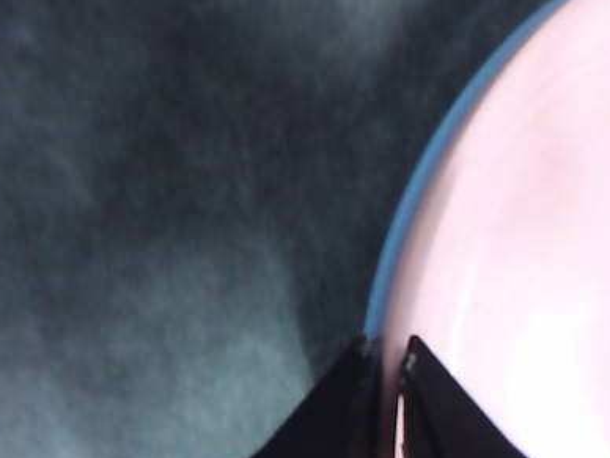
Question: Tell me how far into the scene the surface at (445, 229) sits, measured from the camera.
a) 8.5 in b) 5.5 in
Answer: b

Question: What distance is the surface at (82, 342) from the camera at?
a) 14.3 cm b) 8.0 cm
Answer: a

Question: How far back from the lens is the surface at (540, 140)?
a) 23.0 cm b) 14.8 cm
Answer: b

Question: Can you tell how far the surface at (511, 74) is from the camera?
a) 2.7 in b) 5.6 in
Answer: b

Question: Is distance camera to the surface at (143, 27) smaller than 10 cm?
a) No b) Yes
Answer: a

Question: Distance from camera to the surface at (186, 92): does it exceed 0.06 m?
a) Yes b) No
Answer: a

